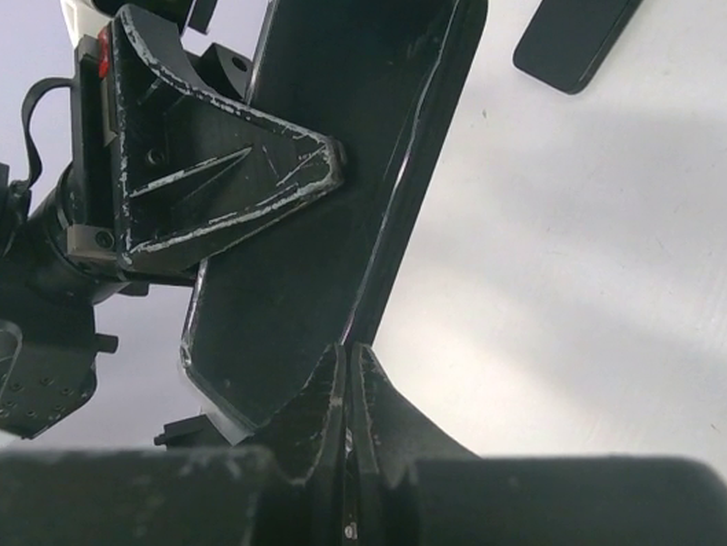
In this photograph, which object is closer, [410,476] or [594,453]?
[410,476]

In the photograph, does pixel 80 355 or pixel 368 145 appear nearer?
pixel 368 145

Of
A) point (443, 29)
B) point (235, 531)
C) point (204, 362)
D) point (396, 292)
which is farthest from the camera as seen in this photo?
point (396, 292)

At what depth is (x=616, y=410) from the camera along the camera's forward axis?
30.0 cm

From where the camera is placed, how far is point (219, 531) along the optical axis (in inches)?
1.20

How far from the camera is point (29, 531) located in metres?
0.030

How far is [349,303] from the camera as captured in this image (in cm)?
14.4

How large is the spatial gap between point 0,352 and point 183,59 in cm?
17.1

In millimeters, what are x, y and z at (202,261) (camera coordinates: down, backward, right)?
(-4, -186, -56)

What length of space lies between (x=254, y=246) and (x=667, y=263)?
23.2 cm

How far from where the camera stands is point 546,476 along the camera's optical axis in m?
0.033

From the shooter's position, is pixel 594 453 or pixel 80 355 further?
pixel 594 453

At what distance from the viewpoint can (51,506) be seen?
31 millimetres

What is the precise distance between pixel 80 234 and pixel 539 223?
0.925 ft

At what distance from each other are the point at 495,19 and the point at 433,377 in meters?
0.280

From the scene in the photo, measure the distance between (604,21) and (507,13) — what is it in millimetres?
91

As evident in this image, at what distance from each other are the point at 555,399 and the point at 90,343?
0.269 m

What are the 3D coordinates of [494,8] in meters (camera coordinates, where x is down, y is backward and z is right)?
(-0.204, -0.422, 0.101)

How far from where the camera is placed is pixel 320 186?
14.5 cm

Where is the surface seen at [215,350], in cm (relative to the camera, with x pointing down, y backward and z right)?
(2.6, -18.1, -5.1)

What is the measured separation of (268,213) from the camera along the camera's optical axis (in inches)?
6.11

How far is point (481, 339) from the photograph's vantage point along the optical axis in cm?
38.6

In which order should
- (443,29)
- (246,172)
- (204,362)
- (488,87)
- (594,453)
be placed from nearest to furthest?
1. (443,29)
2. (246,172)
3. (204,362)
4. (594,453)
5. (488,87)
